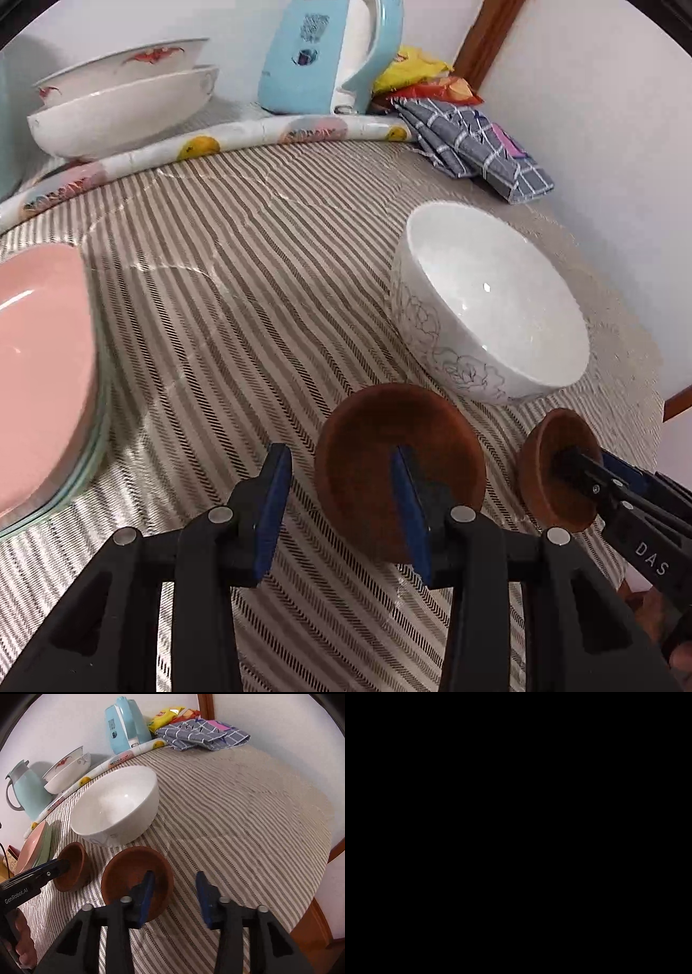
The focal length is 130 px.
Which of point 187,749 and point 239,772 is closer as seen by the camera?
point 239,772

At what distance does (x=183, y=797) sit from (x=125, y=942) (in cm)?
19.5

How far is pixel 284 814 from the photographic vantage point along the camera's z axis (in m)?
0.158

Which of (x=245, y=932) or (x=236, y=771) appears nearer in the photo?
(x=245, y=932)

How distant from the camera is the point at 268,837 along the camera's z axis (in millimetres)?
143

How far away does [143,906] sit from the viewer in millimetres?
75

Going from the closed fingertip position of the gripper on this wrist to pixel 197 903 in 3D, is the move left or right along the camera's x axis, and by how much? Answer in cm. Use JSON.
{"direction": "right", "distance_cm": 2.1}

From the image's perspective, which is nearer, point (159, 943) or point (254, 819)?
point (159, 943)

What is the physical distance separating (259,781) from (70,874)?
1.157 feet

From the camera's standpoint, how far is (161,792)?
0.696 feet

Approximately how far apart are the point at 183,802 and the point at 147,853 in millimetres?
106

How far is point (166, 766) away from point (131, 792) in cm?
13.9

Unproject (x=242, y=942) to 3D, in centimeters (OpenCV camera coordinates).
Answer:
(3.2, 4.7, 4.3)

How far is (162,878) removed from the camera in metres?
0.116

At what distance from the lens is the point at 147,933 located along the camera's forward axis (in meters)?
0.108

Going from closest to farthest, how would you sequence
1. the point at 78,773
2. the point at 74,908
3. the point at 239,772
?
the point at 74,908 < the point at 239,772 < the point at 78,773

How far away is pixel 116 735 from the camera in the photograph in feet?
0.952

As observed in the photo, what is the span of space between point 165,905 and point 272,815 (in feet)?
0.626

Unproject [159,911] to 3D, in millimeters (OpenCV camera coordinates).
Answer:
(-13, 57, 96)

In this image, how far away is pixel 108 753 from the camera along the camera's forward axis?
1.343ft

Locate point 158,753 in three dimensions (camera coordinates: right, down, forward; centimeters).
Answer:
(-4.8, -24.9, 31.8)

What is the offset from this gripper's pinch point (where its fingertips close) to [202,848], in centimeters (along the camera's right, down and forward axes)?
(3.0, -2.8, 2.0)

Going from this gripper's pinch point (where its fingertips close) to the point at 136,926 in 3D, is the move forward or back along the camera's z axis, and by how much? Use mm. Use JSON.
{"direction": "back", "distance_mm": 66}

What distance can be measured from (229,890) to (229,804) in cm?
12.0

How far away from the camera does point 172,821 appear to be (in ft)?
0.575

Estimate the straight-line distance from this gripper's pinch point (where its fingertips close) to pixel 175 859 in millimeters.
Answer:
23

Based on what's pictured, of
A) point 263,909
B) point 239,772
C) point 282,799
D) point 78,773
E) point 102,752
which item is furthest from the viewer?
point 102,752
